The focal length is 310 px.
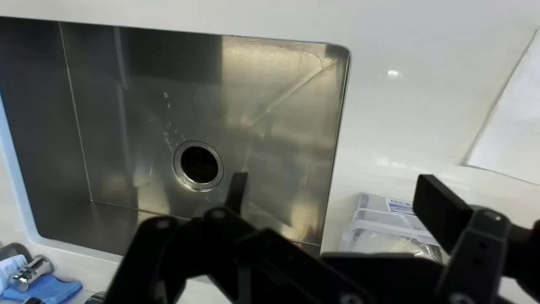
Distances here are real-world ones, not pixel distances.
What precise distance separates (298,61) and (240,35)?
87mm

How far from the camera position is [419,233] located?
1.172 ft

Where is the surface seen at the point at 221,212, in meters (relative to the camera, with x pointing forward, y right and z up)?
(0.115, -0.019, -0.022)

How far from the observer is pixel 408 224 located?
369 millimetres

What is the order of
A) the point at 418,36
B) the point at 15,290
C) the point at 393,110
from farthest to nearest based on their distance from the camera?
the point at 15,290 > the point at 393,110 > the point at 418,36

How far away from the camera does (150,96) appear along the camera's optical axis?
1.868 ft

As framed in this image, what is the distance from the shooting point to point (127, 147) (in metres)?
0.628

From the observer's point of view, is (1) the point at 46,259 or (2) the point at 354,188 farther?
(1) the point at 46,259

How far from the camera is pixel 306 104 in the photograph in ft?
1.453

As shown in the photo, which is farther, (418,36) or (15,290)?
(15,290)

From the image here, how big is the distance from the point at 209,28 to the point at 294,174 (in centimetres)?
24.6

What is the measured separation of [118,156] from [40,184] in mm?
182

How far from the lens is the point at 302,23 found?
1.205ft

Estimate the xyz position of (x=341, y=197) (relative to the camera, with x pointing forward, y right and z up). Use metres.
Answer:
(0.440, 0.098, -0.063)

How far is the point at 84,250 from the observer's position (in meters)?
0.640

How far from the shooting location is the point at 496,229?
0.107 metres

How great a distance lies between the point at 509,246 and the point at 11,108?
2.433 ft

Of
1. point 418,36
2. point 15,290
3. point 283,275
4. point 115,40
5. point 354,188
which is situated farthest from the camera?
point 15,290

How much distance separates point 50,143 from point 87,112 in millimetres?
110

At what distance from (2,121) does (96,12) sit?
318 millimetres

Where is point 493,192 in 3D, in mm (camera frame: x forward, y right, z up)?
(374, 267, -48)

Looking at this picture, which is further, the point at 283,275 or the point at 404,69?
the point at 404,69

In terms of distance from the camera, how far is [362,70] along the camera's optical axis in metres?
0.372
